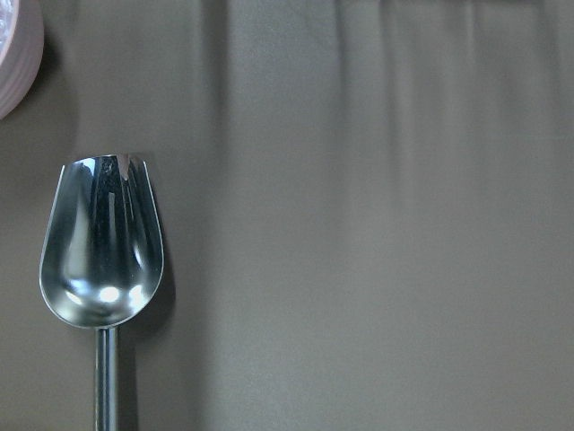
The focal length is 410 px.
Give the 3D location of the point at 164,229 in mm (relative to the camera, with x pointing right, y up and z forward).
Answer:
(-111, -14, 374)

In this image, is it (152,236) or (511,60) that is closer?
(152,236)

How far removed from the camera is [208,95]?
1.248 feet

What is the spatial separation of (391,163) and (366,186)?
1.24 inches

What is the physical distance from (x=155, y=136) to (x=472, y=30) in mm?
314

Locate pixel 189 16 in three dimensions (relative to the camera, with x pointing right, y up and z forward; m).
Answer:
(-0.091, 0.182, 0.383)

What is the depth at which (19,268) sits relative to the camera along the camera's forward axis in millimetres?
367

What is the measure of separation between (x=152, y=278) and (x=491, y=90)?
0.350 meters

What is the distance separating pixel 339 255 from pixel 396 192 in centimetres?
7.9

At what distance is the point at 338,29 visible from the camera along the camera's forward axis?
38.8 centimetres

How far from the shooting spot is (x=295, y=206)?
0.379m

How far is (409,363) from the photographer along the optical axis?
1.239 ft

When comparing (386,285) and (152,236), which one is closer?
(152,236)

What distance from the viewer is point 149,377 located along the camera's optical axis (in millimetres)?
368

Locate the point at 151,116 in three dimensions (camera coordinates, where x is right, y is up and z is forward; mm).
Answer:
(-125, 89, 378)

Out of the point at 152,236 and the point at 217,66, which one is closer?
the point at 152,236

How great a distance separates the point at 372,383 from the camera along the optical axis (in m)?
0.376

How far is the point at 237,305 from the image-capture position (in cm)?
37.4

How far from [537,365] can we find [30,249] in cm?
47.3

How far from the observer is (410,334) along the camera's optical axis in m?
0.379

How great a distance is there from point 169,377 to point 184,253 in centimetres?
11.0
